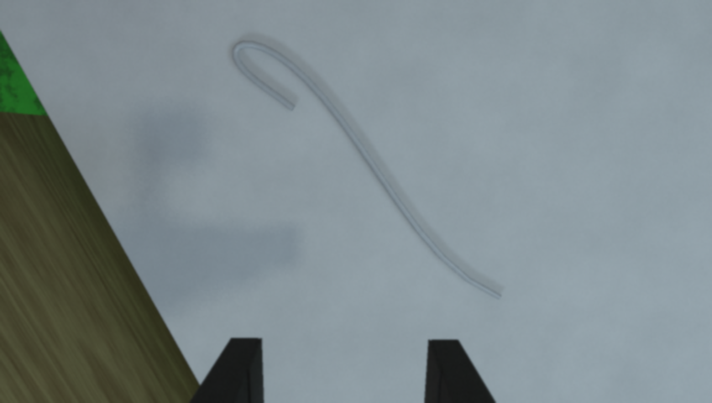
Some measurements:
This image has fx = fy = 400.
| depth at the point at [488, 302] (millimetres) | 347 |
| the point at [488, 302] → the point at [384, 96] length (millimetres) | 198 |
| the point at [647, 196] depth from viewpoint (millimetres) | 335 |
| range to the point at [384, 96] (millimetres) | 319 |
